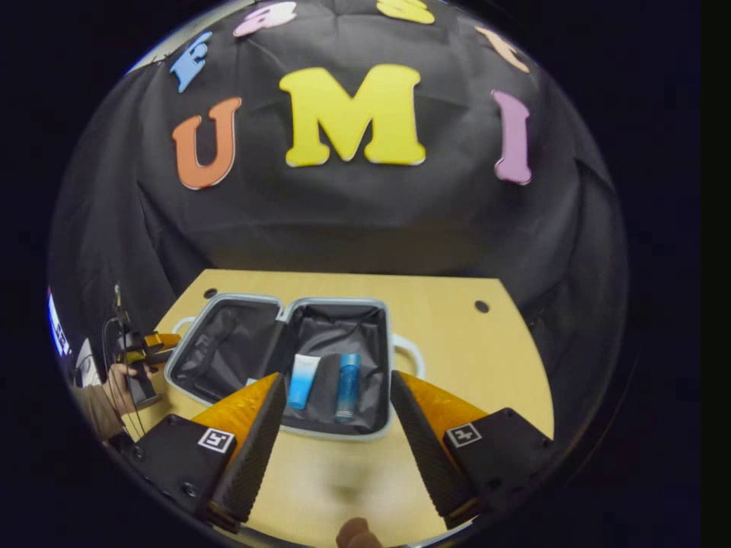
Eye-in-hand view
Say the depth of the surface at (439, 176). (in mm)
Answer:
Roughly 615 millimetres
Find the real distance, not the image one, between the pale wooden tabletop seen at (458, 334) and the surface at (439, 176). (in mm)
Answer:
Roughly 461 millimetres
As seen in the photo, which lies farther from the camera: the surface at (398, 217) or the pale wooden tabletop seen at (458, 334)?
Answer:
The surface at (398, 217)
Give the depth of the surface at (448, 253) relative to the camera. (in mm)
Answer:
Roughly 760 millimetres
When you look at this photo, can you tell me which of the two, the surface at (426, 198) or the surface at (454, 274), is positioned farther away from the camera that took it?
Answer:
The surface at (454, 274)
